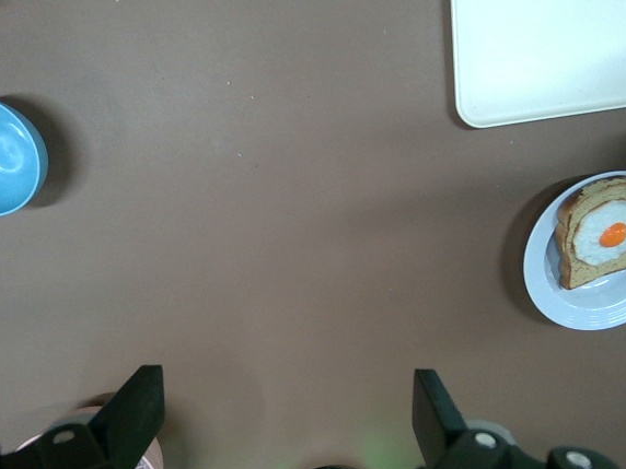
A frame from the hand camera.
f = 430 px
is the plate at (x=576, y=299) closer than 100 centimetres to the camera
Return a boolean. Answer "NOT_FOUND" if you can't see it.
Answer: True
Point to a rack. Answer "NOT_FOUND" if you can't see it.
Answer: NOT_FOUND
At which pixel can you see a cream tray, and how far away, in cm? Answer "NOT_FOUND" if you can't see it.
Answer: (x=554, y=42), 50 centimetres
